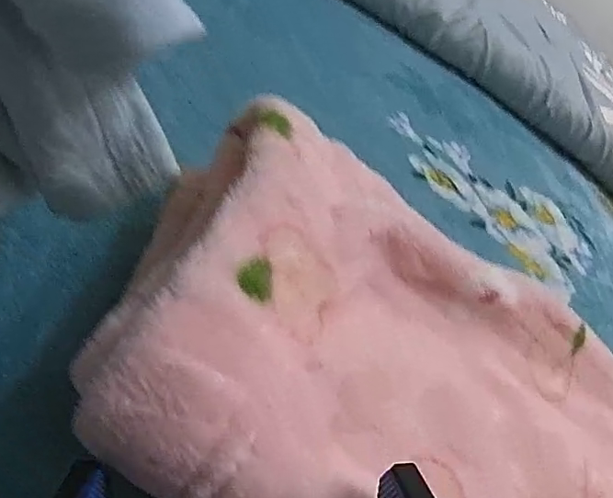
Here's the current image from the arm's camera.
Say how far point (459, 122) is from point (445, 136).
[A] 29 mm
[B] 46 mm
[B]
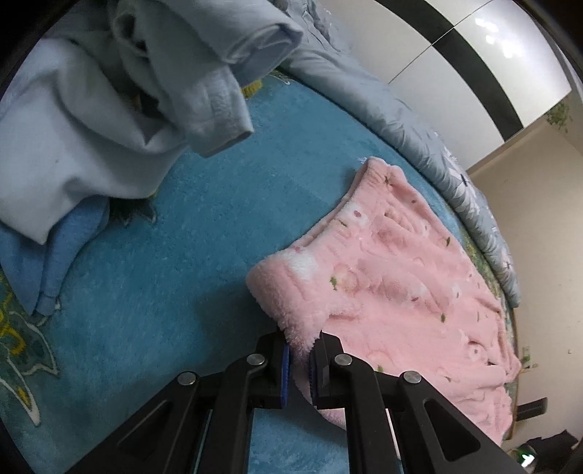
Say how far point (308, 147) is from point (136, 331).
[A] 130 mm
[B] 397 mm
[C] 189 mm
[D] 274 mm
[D]
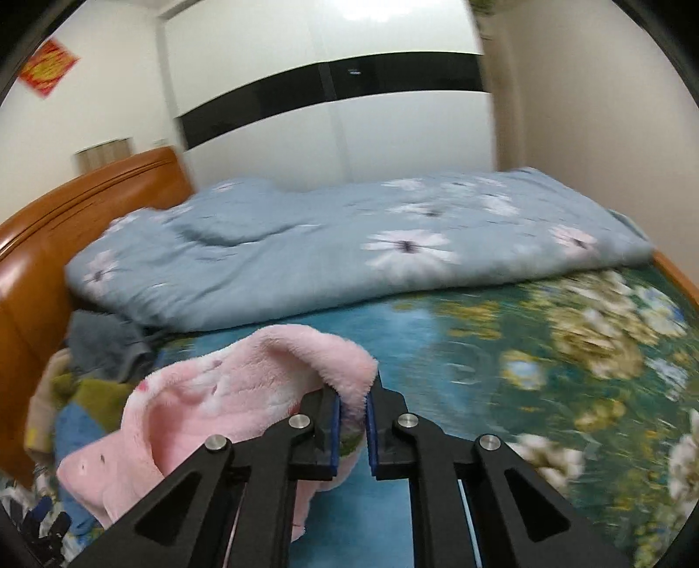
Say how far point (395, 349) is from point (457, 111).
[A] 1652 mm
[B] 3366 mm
[A]
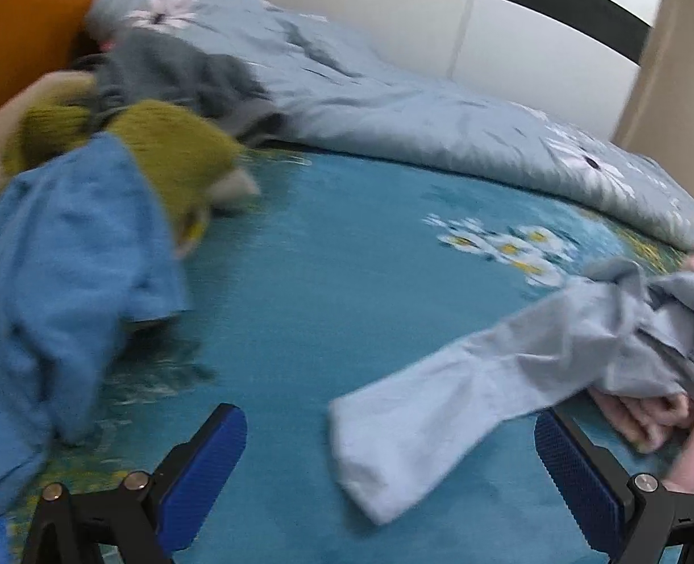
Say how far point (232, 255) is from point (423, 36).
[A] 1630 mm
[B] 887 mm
[A]
